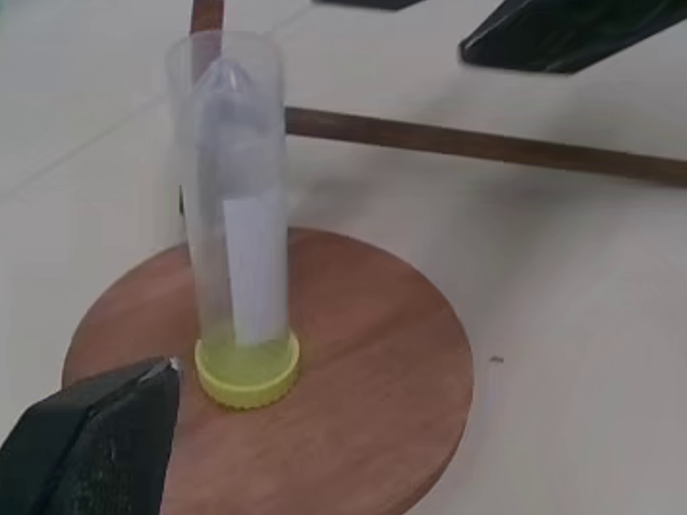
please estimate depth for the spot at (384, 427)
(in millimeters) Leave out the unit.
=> 240
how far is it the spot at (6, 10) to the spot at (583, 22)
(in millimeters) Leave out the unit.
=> 409
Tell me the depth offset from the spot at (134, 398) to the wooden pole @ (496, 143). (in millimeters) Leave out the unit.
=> 264
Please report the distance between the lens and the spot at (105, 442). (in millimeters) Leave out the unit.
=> 77
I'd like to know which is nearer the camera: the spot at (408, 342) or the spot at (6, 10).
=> spot at (408, 342)
